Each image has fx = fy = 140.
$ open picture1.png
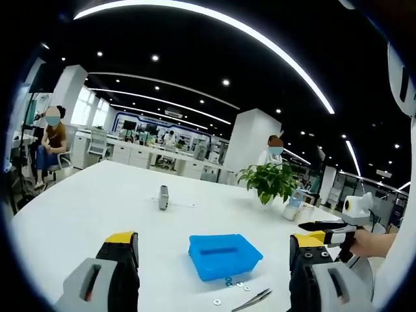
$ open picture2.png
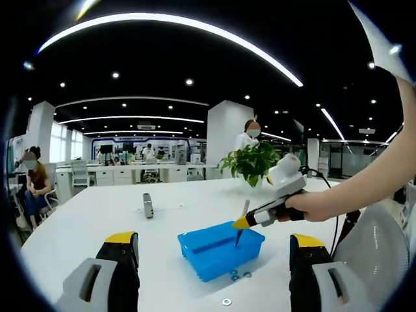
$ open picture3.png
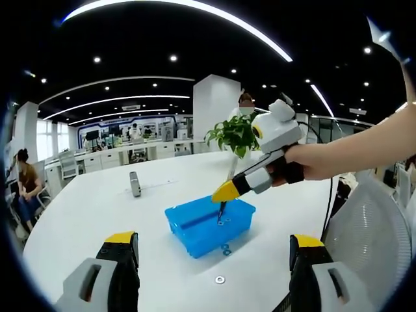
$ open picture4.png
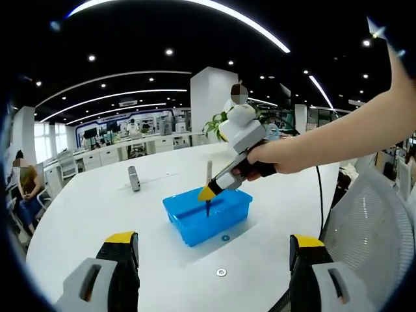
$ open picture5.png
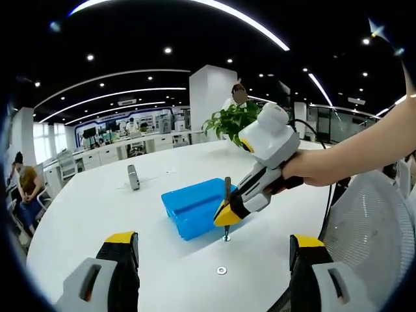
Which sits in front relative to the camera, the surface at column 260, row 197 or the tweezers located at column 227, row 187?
Should be the surface at column 260, row 197.
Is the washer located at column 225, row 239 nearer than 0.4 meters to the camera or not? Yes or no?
yes
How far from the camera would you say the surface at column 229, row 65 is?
The surface at column 229, row 65 sits about 2.80 meters away.
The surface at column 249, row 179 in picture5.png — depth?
0.22 meters.
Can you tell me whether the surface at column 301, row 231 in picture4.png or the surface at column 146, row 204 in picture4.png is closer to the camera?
That would be the surface at column 301, row 231 in picture4.png.
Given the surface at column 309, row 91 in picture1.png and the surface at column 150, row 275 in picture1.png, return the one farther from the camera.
The surface at column 309, row 91 in picture1.png is the more distant one.
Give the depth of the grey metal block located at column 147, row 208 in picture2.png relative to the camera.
Looks like 0.44 meters.
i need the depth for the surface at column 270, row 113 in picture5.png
The camera is 0.15 meters from the surface at column 270, row 113 in picture5.png.
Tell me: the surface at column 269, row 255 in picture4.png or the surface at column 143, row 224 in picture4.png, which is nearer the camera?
It looks like the surface at column 269, row 255 in picture4.png is nearer.
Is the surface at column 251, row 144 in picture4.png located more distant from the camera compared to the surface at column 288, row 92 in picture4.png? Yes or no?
no
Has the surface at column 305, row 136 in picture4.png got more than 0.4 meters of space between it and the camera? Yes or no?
no
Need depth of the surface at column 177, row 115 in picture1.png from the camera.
Looks like 5.14 meters.
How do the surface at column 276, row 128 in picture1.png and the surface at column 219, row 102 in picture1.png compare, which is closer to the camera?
The surface at column 276, row 128 in picture1.png is in front.
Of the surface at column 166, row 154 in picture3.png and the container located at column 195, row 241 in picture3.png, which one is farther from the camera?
The more distant is the surface at column 166, row 154 in picture3.png.
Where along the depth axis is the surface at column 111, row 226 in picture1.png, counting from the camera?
I'd say 0.28 meters.
